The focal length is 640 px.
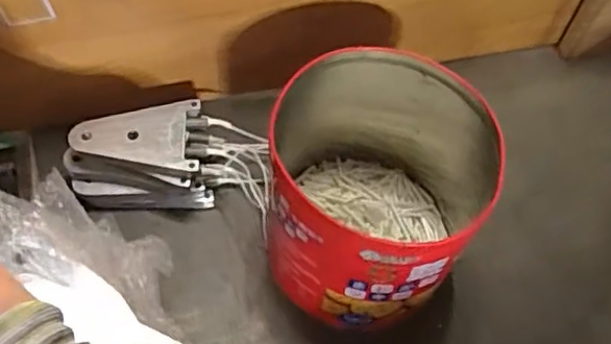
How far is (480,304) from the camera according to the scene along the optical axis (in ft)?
1.646

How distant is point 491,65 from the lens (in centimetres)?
65.1

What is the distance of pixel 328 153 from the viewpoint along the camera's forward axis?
22.14 inches

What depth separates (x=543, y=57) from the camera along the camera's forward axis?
0.659 meters

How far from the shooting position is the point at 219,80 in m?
0.588

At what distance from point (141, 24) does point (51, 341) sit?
30.2 centimetres

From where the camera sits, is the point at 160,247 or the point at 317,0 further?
the point at 317,0

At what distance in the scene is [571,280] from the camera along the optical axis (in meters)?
0.523

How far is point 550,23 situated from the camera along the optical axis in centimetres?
63.2

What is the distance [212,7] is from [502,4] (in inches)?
10.61

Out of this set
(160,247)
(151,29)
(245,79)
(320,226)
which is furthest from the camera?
(245,79)

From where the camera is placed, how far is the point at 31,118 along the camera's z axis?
1.769 feet

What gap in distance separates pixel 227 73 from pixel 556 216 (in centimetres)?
31.3

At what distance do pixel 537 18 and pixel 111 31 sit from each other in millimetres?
395

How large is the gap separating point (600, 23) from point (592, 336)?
30.0 centimetres

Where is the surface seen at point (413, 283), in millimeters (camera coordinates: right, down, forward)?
(71, 73, 422)

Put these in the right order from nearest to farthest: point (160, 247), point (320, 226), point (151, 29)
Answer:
1. point (320, 226)
2. point (160, 247)
3. point (151, 29)

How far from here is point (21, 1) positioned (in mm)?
453

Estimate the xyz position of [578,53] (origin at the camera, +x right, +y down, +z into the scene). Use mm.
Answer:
(275, -119, 652)

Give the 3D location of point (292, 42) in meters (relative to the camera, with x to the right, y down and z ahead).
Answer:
(-0.012, -0.114, 0.568)

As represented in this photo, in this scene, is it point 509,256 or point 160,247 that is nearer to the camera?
point 160,247

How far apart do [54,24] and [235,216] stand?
0.211 metres

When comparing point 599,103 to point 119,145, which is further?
point 599,103
